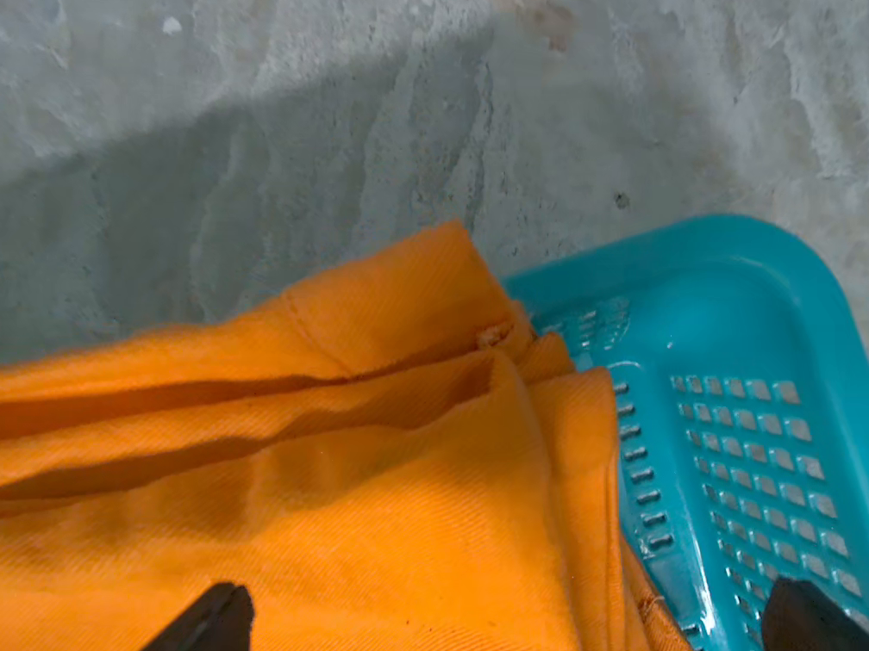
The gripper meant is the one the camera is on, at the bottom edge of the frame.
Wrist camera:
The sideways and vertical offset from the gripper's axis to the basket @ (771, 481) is 3.6 inches to the right and 2.2 inches down.
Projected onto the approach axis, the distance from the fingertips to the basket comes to 3.4 inches.
